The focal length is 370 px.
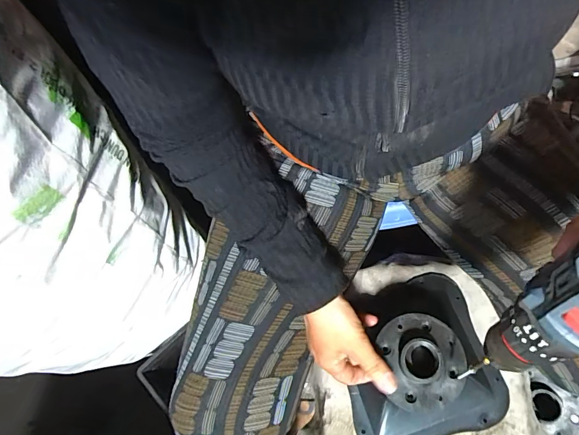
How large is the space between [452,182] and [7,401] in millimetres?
1085

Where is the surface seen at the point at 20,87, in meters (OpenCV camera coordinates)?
(-0.228, -0.111, 0.340)

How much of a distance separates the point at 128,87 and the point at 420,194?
0.341 metres

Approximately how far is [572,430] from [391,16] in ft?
1.840

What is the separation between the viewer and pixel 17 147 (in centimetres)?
34.2

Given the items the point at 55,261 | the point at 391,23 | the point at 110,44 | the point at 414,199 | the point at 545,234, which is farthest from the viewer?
the point at 414,199

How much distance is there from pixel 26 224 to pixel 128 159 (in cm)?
15.0

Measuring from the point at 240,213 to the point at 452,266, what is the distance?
30.3 cm

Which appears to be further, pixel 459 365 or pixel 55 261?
pixel 55 261

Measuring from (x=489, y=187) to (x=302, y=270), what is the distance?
0.238 meters

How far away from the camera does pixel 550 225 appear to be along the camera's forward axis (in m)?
0.365

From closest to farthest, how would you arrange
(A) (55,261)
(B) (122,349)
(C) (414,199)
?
(A) (55,261), (C) (414,199), (B) (122,349)

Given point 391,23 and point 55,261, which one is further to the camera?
point 55,261

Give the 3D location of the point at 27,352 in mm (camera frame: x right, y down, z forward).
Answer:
(-311, 162, 477)

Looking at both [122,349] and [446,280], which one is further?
[122,349]

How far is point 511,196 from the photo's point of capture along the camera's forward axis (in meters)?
0.390

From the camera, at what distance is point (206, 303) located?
421mm

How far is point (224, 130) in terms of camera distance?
37.3 centimetres

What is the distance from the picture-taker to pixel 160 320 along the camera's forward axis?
0.593 m

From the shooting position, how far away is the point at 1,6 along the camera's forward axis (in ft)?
1.158

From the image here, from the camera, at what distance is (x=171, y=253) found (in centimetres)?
57.3

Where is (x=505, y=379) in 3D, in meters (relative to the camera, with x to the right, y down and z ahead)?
(0.263, 0.197, 0.423)

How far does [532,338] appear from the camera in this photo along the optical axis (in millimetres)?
233
